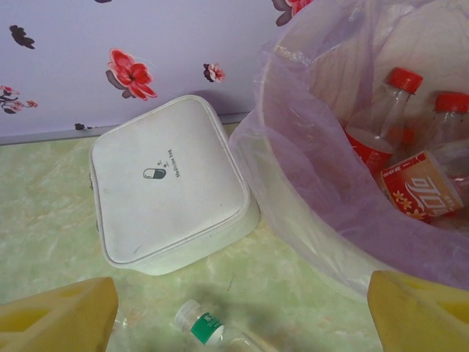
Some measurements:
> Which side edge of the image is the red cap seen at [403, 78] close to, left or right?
right
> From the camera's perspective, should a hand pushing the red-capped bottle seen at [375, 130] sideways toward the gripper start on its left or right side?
right
